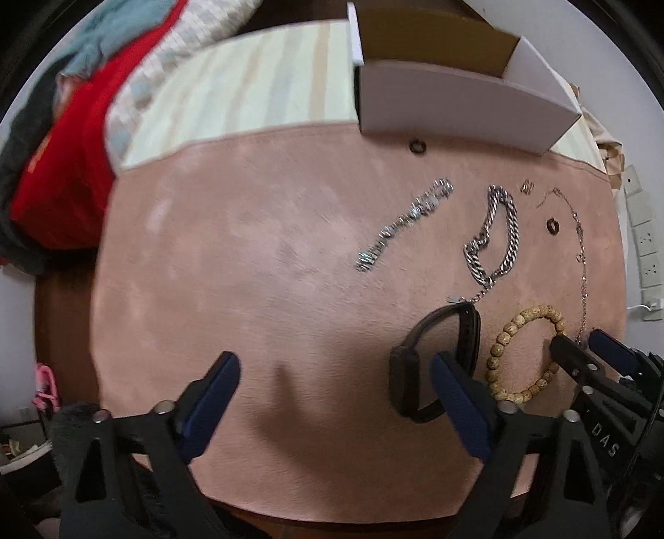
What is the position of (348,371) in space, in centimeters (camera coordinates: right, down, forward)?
(1.0, 6.0, 14.0)

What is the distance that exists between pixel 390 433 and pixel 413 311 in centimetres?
7.8

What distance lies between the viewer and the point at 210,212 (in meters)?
0.171

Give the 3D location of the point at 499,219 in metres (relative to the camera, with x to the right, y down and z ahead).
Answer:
(0.115, -0.036, 0.147)

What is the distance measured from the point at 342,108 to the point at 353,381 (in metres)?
0.199

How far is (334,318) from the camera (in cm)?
14.7

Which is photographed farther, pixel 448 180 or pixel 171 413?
pixel 448 180

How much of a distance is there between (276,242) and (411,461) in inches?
6.62

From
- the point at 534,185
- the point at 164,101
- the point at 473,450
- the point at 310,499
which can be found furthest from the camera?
the point at 164,101

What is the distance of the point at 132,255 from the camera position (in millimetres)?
174

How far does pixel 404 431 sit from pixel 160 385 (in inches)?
7.03

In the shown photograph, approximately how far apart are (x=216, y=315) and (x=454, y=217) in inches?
6.67

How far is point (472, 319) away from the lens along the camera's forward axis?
0.420 feet

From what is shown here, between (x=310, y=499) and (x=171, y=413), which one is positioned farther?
(x=310, y=499)

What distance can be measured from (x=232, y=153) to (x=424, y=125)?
0.151 metres

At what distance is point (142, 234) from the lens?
0.176 metres

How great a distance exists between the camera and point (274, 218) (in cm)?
16.4

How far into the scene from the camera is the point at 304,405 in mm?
139

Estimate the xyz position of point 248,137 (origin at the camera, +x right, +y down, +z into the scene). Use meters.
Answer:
(-0.068, -0.108, 0.181)

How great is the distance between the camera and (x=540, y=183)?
148mm

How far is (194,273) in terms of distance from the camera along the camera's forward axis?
6.42 inches

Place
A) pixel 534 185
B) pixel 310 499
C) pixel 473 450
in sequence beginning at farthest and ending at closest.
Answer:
1. pixel 534 185
2. pixel 310 499
3. pixel 473 450
